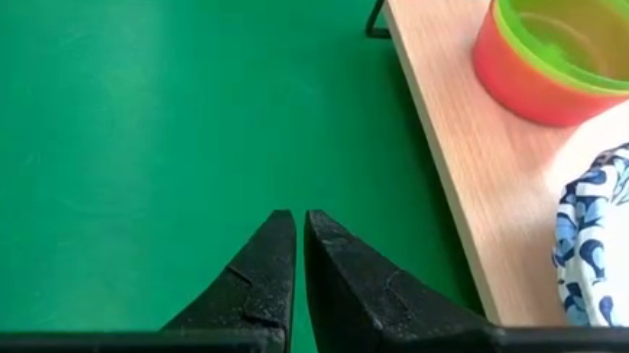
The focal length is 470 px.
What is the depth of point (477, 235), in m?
0.28
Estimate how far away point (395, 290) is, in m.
0.07
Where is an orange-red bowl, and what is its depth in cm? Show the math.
Position in the image: (544, 81)
Edge pixels: (476, 42), (603, 110)
Apparent size = √((603 − 476)² + (110 − 42)²) = 144 px
Real size ≈ 9.2 cm
Distance from the camera = focal length × real size ÷ apparent size = 470 × 9.2 ÷ 144 = 30.0 cm
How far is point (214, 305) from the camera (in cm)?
6.4
